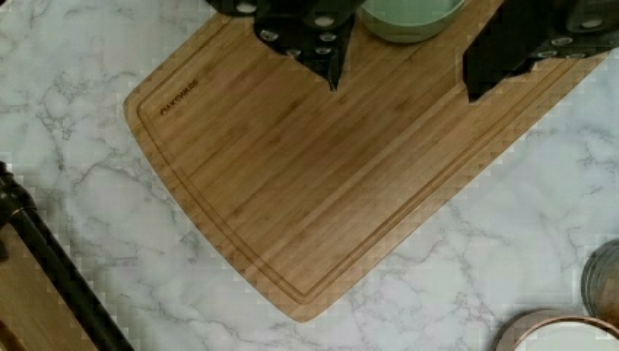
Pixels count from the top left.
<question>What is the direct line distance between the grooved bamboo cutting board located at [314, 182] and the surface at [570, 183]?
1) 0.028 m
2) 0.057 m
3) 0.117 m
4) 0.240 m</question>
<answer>4</answer>
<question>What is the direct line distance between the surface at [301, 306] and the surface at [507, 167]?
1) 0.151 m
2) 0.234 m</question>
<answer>2</answer>
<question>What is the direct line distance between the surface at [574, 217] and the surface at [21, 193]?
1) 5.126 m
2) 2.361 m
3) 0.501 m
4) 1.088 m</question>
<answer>3</answer>
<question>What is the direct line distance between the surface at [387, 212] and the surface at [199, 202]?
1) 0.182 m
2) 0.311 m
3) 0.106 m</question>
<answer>1</answer>
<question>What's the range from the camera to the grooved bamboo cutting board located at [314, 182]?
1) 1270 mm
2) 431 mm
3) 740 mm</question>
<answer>2</answer>
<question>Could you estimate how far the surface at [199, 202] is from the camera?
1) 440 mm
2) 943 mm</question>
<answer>1</answer>
